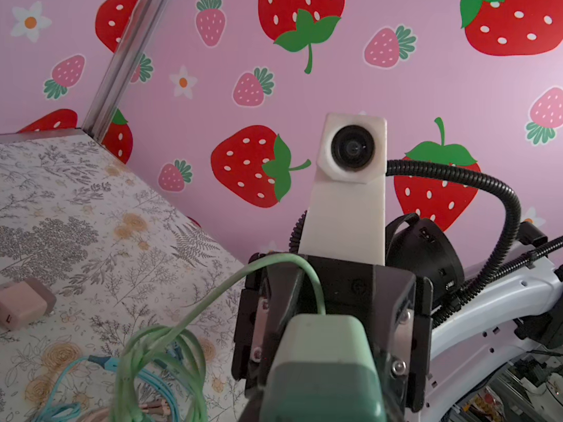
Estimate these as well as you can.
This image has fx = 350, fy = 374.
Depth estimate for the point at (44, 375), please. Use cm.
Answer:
41.0
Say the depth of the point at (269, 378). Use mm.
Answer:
84
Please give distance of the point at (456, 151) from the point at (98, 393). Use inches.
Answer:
25.5
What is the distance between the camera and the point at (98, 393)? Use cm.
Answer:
42.3
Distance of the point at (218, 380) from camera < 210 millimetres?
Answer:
No
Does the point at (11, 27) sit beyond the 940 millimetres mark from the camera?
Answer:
No
